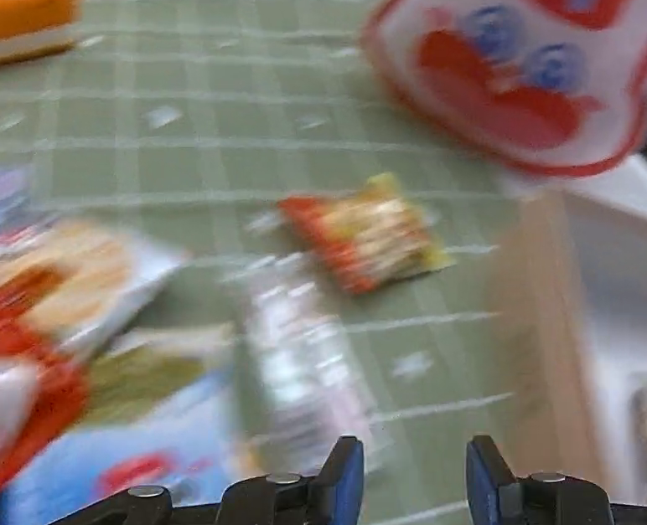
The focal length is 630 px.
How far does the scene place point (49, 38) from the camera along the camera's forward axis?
0.384 metres

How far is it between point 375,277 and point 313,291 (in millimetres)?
32

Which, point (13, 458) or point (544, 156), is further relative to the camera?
point (544, 156)

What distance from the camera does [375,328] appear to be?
1.021ft

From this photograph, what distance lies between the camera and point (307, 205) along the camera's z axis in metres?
0.337

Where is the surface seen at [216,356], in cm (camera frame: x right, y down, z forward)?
(-4.1, 3.5, 23.5)

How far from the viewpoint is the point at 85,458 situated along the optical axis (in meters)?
0.199

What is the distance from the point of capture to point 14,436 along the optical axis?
202 mm

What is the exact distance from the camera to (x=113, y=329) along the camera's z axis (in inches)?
9.56

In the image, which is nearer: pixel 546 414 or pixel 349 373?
pixel 546 414

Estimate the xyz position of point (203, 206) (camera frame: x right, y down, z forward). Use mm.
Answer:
(-66, -31, 337)

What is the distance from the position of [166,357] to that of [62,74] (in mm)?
251

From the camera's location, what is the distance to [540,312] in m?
0.288

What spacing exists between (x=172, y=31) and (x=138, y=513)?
0.429 metres

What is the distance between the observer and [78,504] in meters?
0.186

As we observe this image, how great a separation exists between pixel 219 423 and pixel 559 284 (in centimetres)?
16.8

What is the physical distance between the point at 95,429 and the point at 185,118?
0.230 m

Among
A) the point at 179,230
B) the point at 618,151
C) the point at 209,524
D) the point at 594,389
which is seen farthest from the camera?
the point at 618,151

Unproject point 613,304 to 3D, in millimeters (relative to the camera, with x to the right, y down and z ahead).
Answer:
(183, 25, 366)

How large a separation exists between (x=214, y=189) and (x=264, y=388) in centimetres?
12.7

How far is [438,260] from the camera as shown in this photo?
351 mm

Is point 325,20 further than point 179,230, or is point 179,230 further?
point 325,20

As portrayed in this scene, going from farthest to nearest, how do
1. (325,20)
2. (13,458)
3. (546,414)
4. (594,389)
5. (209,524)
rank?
(325,20) → (546,414) → (594,389) → (13,458) → (209,524)
